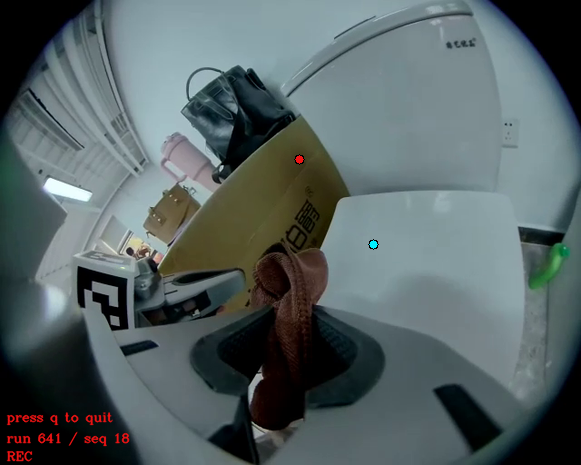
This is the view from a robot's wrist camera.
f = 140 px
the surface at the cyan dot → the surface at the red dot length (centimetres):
30.7
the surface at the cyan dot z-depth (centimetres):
22.0
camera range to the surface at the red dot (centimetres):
36.9
